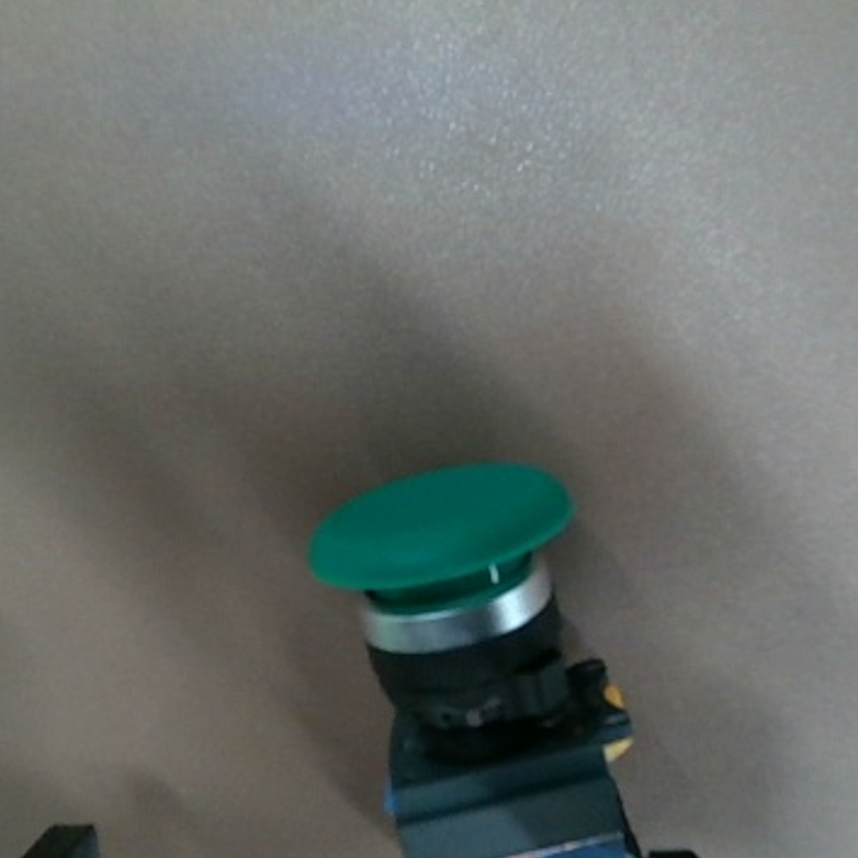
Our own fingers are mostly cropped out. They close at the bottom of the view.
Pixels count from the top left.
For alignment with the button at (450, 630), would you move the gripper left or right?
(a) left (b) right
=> (b) right
